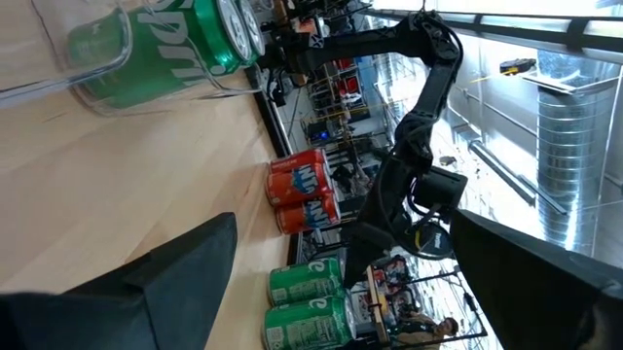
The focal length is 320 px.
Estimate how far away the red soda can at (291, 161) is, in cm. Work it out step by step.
True span ~ 12.8 cm
Opposite edges: (270, 167), (326, 154)
Span in pixels = sqrt((326 - 270)**2 + (167 - 154)**2) = 57 px
Depth = focal length * true span / span in pixels = 320 * 12.8 / 57 = 71.9 cm
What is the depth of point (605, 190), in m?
2.932
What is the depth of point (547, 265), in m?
0.067
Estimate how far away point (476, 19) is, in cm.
348.4
